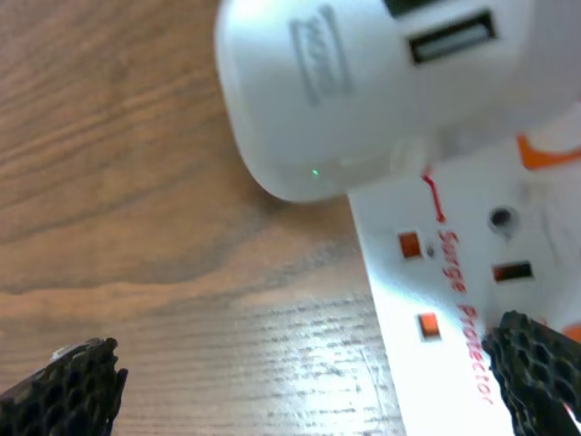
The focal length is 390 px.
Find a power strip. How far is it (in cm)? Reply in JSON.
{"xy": [504, 234], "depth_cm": 9.6}
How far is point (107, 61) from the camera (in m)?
0.158
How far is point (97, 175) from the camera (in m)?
0.168
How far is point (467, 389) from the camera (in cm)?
10.6
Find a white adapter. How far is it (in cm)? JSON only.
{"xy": [374, 85], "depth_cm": 6.9}
